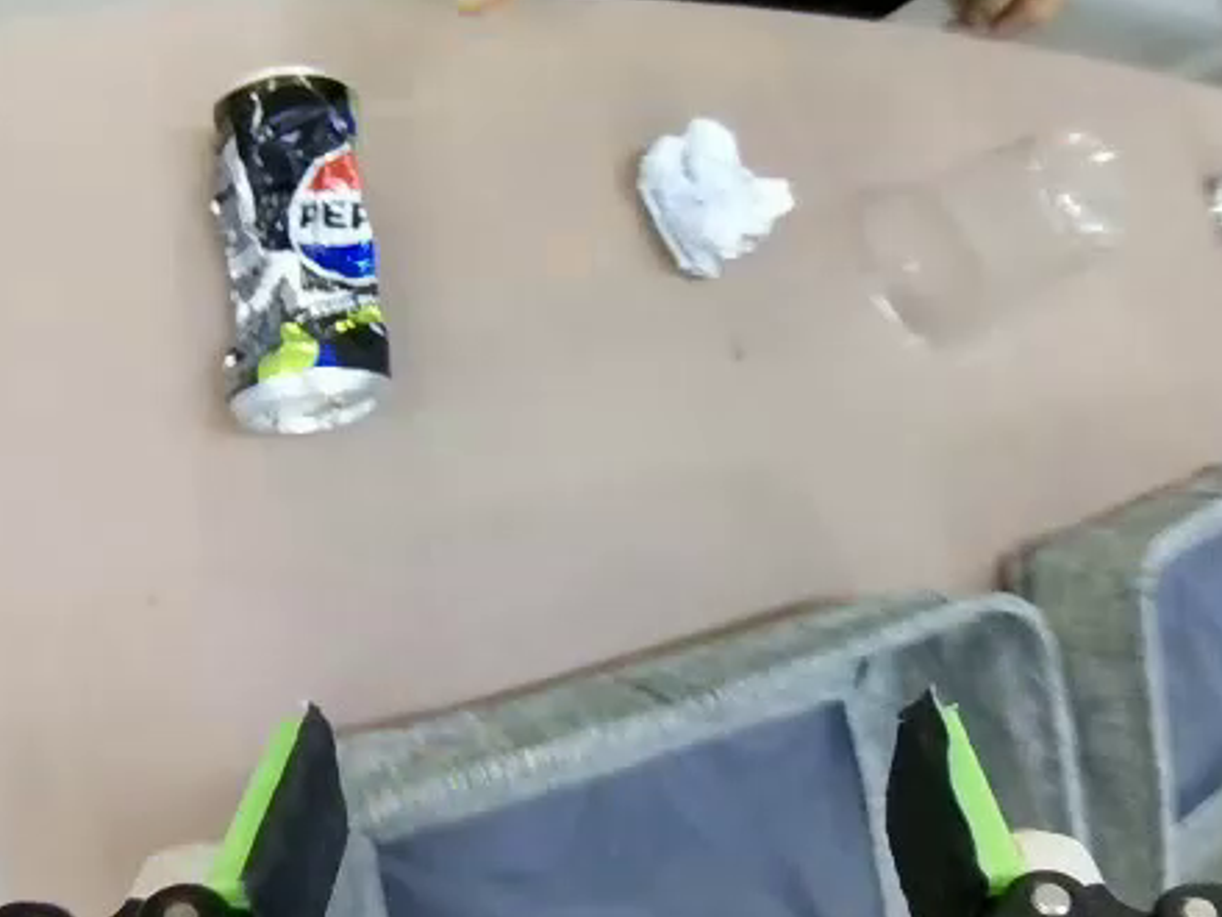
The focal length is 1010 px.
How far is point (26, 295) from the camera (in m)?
0.31
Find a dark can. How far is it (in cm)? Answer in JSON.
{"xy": [304, 248], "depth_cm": 30.8}
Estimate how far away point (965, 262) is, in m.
0.43
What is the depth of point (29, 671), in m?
0.29
